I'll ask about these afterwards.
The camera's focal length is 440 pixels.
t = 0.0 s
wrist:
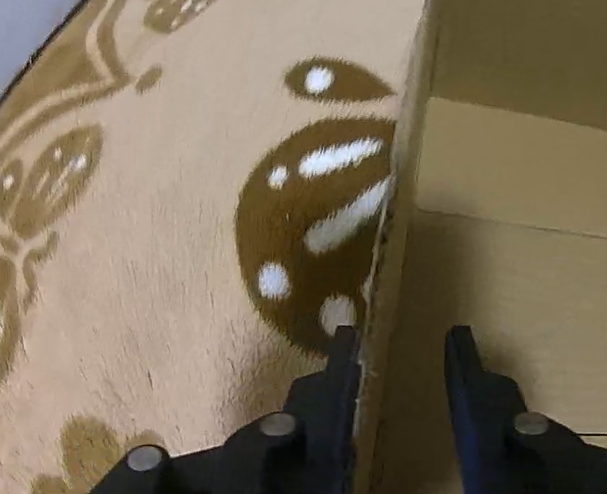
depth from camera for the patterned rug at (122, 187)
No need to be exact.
25 cm
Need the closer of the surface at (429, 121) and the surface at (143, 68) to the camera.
the surface at (429, 121)
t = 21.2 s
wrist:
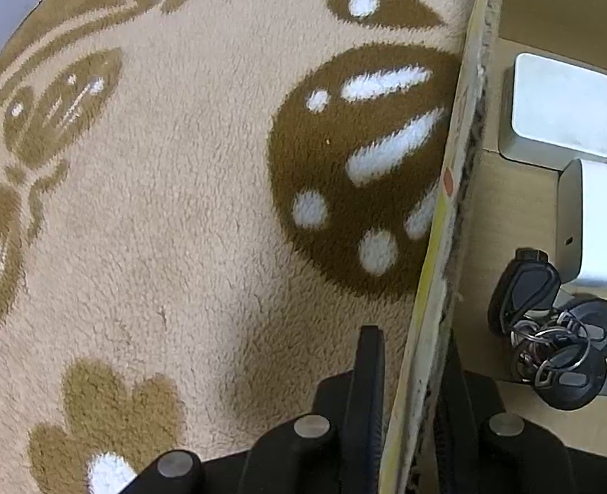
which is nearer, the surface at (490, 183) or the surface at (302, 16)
the surface at (490, 183)
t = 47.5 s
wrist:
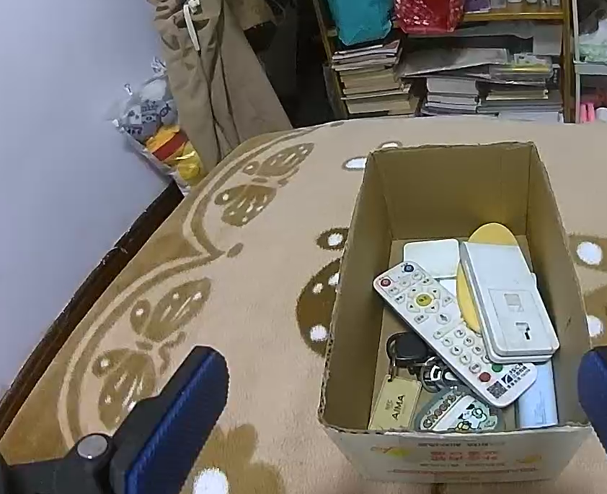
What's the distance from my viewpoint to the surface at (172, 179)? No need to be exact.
146 cm
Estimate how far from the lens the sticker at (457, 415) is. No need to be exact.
26 cm
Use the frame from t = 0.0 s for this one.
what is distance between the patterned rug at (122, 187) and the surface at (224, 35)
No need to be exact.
13 cm
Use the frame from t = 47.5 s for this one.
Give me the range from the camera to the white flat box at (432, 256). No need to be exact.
37 cm
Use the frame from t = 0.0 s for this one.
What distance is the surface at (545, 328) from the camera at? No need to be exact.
18 cm
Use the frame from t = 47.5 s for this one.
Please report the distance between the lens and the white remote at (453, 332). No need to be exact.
29 cm
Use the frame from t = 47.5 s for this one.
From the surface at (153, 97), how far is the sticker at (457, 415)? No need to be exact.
125 cm
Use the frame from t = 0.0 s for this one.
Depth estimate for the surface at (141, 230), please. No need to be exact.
23 cm
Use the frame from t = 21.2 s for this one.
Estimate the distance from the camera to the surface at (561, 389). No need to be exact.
14 cm
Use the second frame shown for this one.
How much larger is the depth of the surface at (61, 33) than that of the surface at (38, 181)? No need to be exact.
4 cm
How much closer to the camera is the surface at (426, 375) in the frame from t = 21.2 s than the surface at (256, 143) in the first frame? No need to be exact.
16 cm
